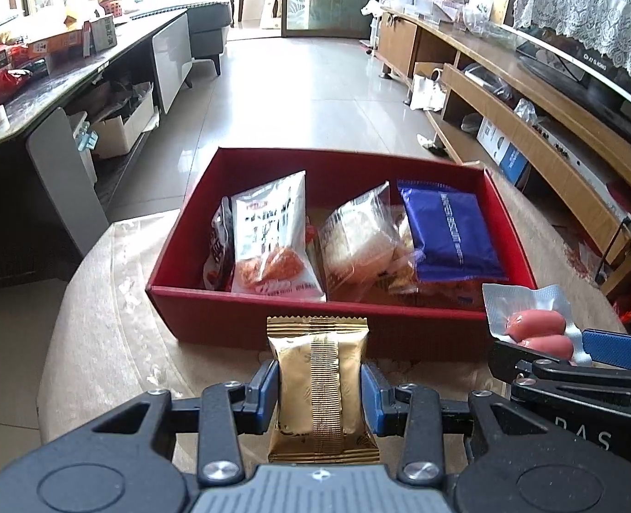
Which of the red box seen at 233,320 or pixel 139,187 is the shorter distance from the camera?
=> The red box seen at 233,320.
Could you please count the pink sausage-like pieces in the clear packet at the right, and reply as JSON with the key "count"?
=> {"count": 2}
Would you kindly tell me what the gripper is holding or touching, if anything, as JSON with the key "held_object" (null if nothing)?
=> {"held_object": "gold wrapped packet"}
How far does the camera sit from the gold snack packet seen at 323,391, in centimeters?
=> 13.4 cm.
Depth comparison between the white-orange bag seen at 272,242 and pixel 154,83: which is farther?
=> Pixel 154,83.
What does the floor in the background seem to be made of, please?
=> Glossy tiles
